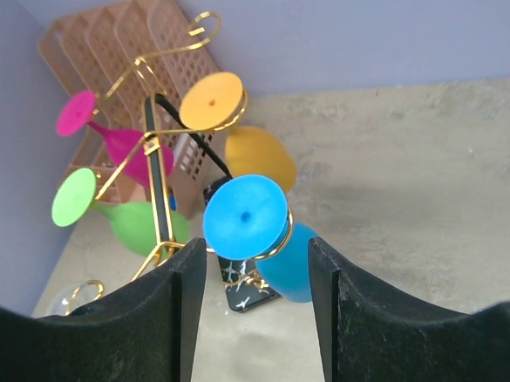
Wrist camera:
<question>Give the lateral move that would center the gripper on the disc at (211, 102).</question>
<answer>Left: 0.049 m</answer>
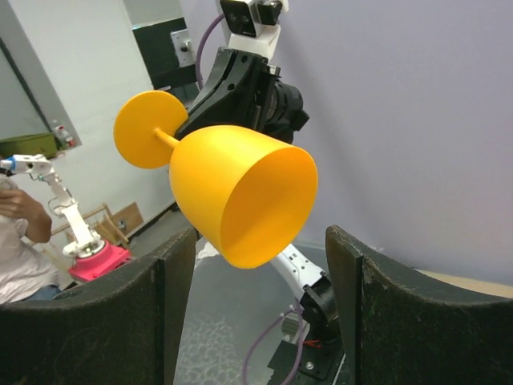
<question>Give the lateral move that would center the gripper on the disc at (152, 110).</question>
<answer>Left: 0.098 m</answer>
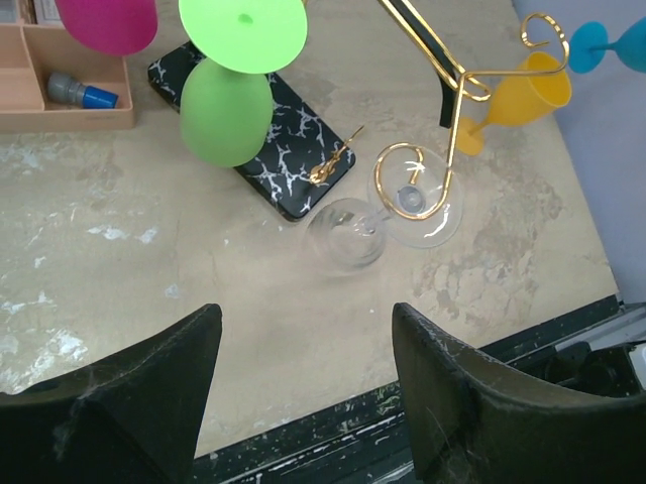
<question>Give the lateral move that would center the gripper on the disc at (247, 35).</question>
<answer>Left: 0.038 m</answer>
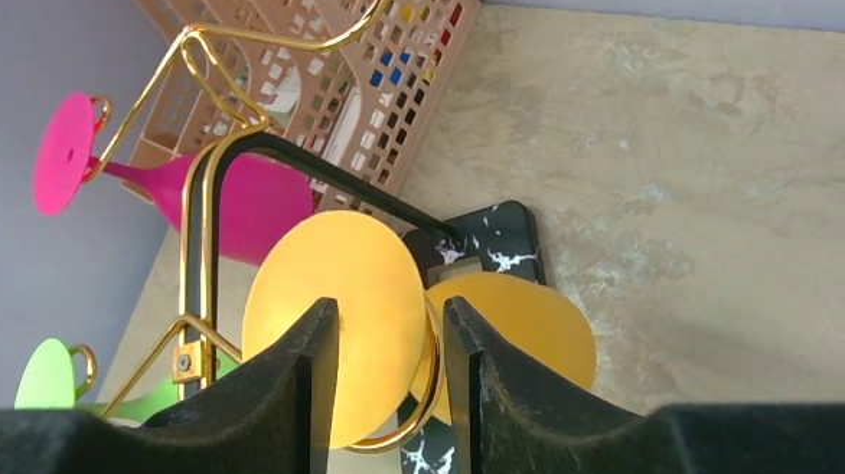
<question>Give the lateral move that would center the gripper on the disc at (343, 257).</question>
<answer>Left: 0.015 m</answer>
